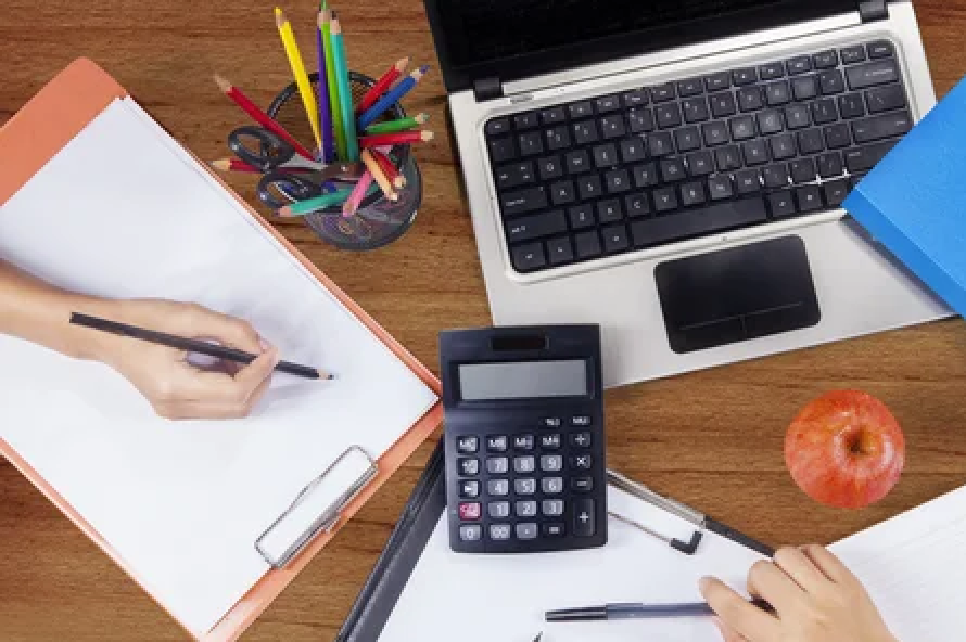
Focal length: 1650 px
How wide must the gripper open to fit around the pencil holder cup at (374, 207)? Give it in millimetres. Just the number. 83
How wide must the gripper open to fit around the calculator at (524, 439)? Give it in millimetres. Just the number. 99
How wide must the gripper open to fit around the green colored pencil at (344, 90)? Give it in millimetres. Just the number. 6
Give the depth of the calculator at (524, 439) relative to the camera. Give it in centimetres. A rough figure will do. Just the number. 103
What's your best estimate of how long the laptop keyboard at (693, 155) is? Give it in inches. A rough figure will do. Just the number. 10
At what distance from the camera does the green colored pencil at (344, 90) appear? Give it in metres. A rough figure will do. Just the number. 0.95
